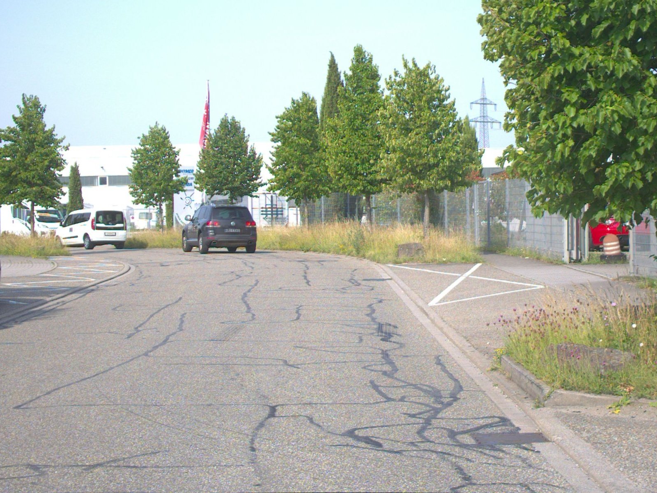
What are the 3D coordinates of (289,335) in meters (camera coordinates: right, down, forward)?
(-0.49, 1.12, 17.83)

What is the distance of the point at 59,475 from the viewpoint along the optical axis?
858 cm

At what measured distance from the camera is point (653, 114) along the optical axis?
10644mm

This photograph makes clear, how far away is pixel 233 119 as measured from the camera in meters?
60.2

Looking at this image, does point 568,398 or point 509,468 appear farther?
point 568,398

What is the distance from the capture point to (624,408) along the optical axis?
1035 cm

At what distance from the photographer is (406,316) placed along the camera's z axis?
20.9m

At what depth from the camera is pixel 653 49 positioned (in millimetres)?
10903

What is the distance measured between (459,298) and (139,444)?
46.5 feet

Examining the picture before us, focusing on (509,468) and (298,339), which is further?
(298,339)

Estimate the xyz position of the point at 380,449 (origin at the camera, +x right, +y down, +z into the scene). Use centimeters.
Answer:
(35, 135, 945)

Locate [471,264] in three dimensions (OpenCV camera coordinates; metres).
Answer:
(3.45, 0.43, 33.94)

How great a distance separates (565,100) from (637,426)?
383 cm

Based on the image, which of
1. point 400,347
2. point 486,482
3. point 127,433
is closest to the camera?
point 486,482

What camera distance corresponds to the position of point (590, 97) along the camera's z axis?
36.7ft

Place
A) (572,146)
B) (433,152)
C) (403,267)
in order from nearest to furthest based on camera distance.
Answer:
(572,146)
(403,267)
(433,152)

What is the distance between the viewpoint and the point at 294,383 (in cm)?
1299

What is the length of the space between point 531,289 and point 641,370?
13562 mm

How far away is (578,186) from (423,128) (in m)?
26.7

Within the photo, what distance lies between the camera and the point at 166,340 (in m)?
17.3

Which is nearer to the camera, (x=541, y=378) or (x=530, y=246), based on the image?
(x=541, y=378)

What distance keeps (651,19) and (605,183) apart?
1.98 metres

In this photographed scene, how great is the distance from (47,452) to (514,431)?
3309 mm
